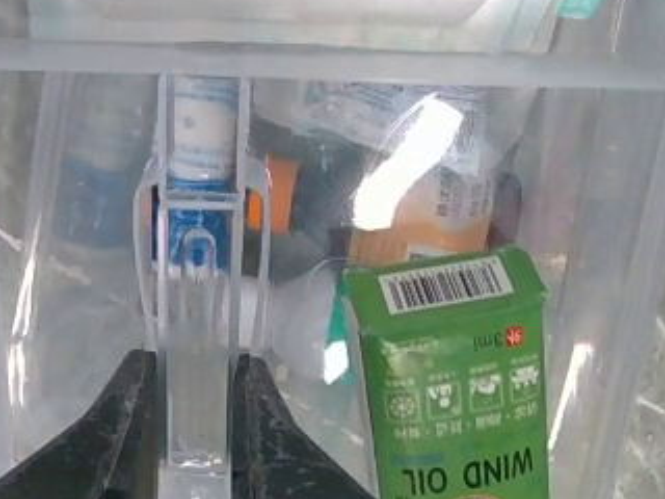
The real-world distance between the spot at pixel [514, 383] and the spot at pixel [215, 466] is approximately 0.059 m.
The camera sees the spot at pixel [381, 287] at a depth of 0.149 m.
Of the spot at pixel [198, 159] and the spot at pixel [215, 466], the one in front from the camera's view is the spot at pixel [198, 159].
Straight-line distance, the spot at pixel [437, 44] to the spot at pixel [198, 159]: 0.043 m.
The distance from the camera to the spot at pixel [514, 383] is 0.150 m.
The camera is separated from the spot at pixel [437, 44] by 0.135 m.
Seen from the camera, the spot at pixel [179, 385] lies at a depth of 0.149 m.
